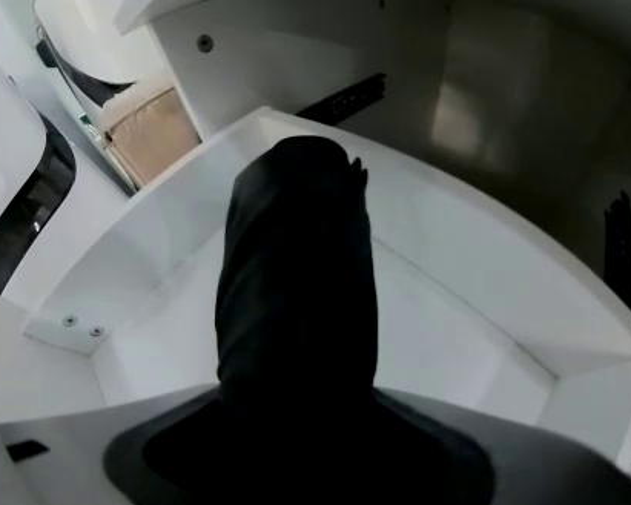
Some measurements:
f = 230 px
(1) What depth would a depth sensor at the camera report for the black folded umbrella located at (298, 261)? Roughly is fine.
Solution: In camera coordinates, the black folded umbrella located at (298, 261) has a depth of 0.09 meters.
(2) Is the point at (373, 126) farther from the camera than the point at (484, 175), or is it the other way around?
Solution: Between the point at (373, 126) and the point at (484, 175), the object deeper in the scene is the point at (484, 175).
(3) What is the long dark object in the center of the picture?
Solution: It is a long black object with a rounded, slightly ruffled end, which looks like a folded umbrella.
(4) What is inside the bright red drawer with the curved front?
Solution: The curved-front drawer is white, not red.
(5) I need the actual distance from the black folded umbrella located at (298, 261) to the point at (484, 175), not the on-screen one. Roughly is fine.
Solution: The straight-line distance between the black folded umbrella located at (298, 261) and the point at (484, 175) is 0.57 meters.
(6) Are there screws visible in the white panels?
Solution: Yes, a few screw heads are visible in the white panels.
